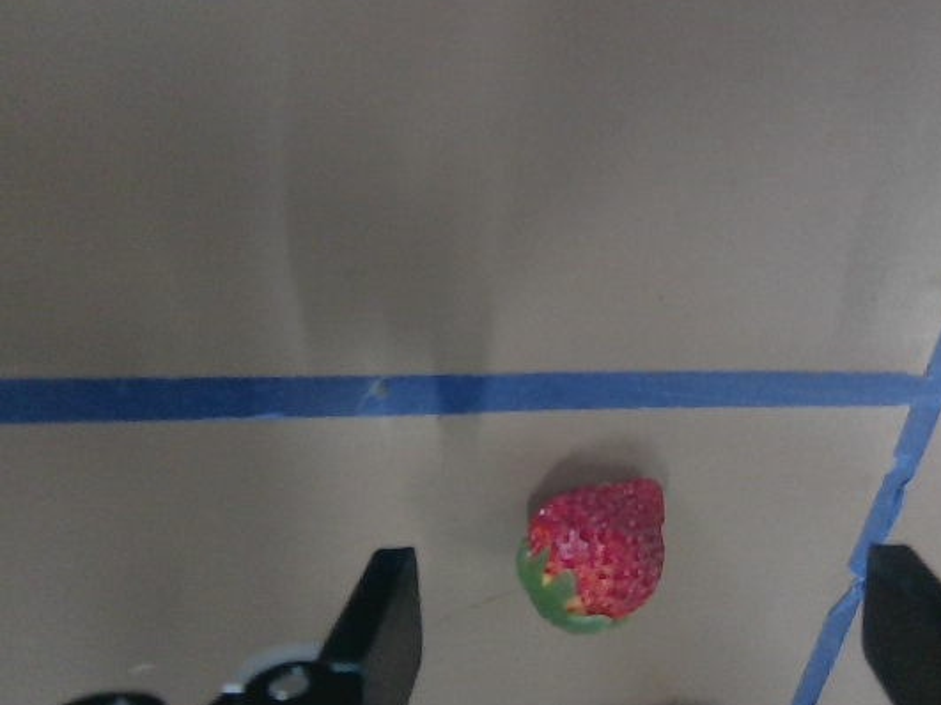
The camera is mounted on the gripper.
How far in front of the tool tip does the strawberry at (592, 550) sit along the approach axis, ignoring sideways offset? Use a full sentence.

To be level with the strawberry at (592, 550), the gripper must still advance 1.7 centimetres.

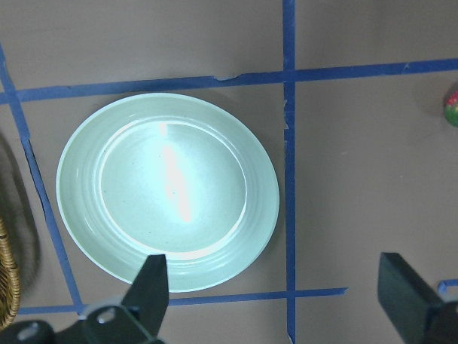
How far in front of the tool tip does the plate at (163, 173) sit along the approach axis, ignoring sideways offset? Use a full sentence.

To be level with the plate at (163, 173), the gripper must still advance 16.9 centimetres.

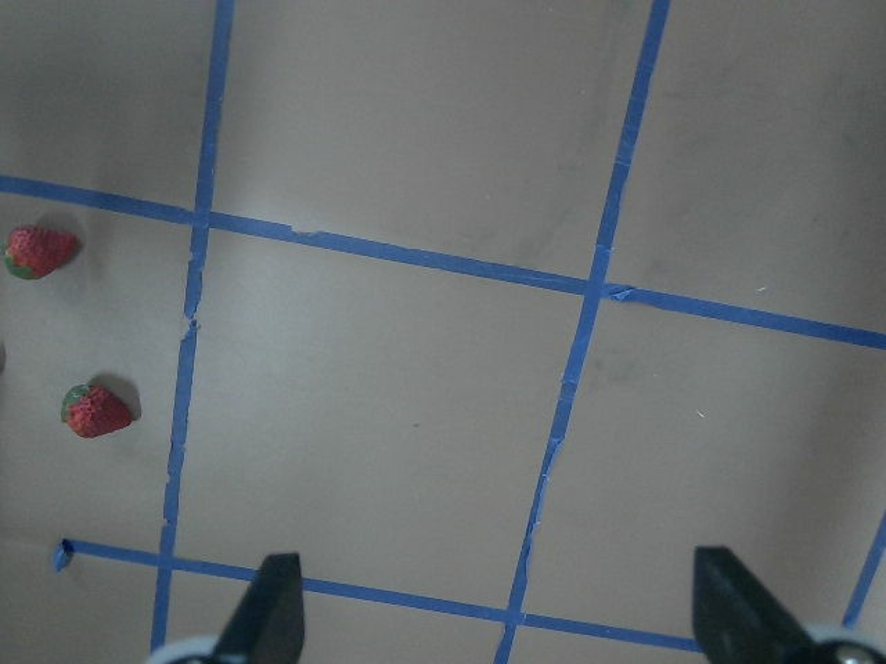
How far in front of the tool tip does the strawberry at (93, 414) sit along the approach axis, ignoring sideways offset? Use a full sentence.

To be level with the strawberry at (93, 414), the gripper must still advance 22.4 centimetres.

